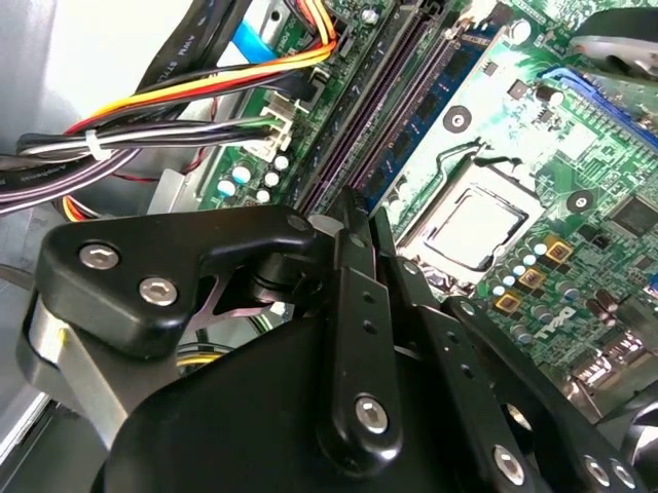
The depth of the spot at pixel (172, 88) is 117 millimeters.
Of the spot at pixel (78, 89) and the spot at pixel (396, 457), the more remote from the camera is the spot at pixel (78, 89).
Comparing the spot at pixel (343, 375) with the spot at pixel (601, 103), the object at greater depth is the spot at pixel (601, 103).
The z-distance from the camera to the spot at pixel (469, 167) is 179 millimeters.
